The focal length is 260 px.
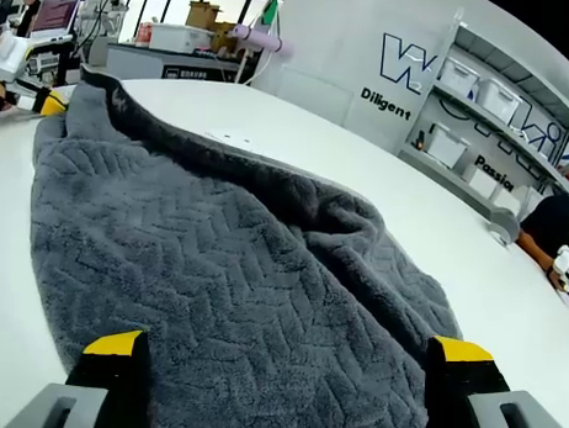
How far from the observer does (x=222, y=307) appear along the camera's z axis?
0.151m

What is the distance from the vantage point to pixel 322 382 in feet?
0.421

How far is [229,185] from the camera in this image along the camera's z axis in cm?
26.2

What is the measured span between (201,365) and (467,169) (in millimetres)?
2316

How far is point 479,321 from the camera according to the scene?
0.232 metres

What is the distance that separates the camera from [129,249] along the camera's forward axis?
0.157 meters

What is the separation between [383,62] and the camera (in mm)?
2024

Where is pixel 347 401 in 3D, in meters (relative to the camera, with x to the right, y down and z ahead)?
(0.037, 0.110, 0.121)

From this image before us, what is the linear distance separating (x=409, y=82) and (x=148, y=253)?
254.0cm

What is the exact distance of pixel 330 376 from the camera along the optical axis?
0.436ft

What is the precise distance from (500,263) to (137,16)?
20.897 ft

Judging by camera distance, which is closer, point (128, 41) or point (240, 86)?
point (240, 86)

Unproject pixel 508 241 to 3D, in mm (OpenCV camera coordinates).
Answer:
(638, 76, 536)

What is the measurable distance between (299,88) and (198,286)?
4.412 feet

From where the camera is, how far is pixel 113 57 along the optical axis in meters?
1.841

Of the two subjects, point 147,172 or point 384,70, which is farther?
point 384,70

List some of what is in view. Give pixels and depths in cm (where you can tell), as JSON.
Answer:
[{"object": "towel", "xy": [227, 268], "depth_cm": 18.0}, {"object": "monitor", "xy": [65, 1]}]
